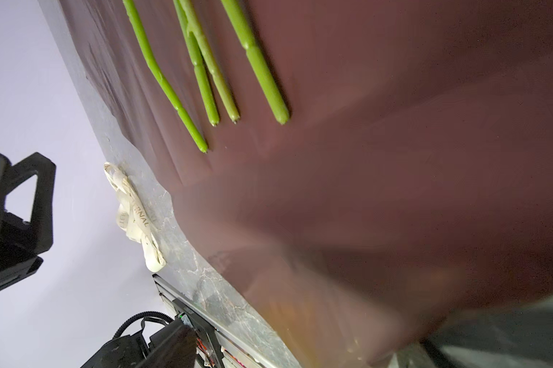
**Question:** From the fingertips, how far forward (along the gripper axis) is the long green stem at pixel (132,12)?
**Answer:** About 12.3 centimetres, forward only.

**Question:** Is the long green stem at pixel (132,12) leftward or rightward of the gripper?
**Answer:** left

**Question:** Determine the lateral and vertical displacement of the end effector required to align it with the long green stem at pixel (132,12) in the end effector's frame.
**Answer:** It's 9.9 centimetres left and 11.7 centimetres up.

